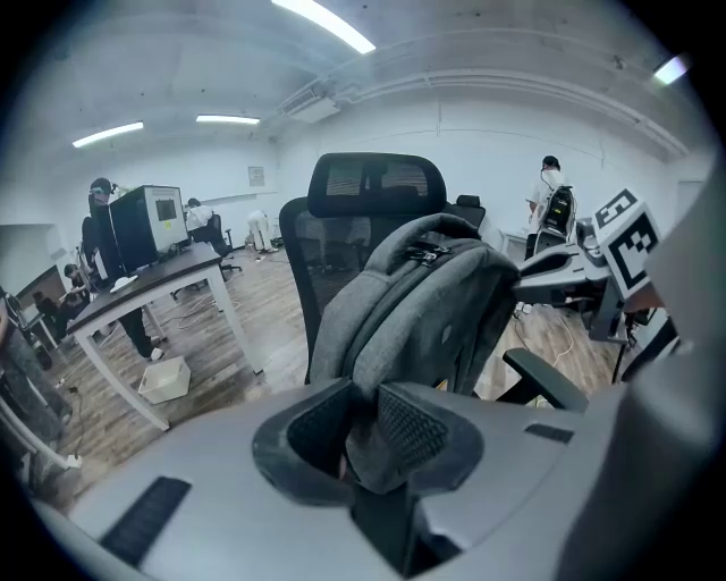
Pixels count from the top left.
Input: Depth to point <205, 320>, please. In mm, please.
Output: Approximately 1423 millimetres
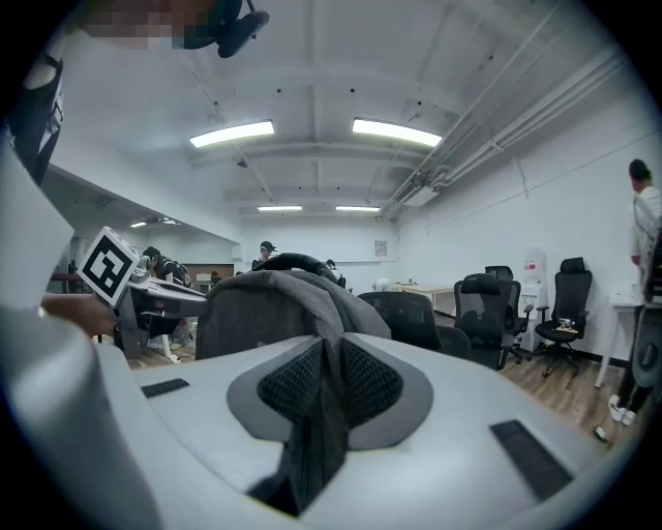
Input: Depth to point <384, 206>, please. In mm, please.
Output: Approximately 4390 millimetres
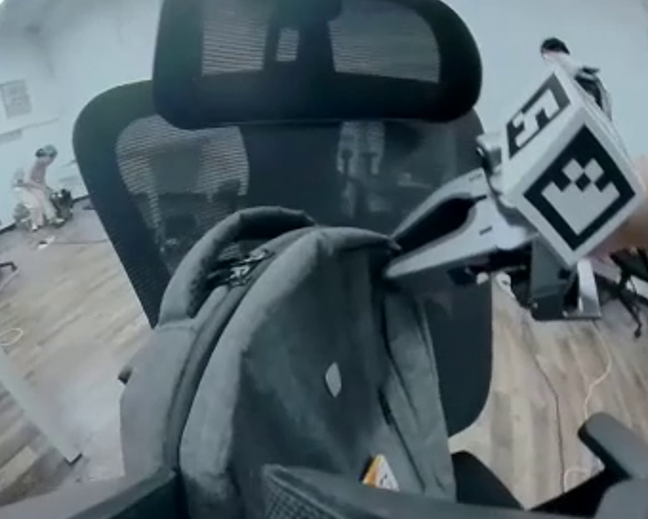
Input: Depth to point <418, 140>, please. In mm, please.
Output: Approximately 368 millimetres
